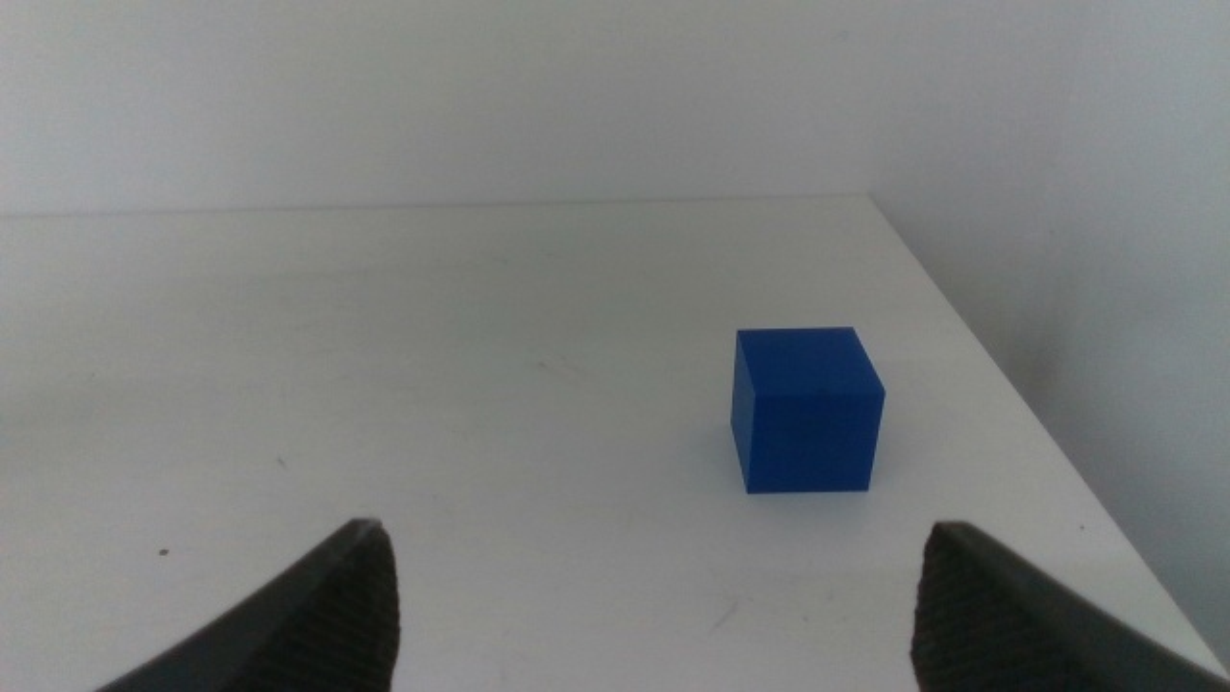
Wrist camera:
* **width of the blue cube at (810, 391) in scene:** 6 cm.
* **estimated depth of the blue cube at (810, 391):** 34 cm.
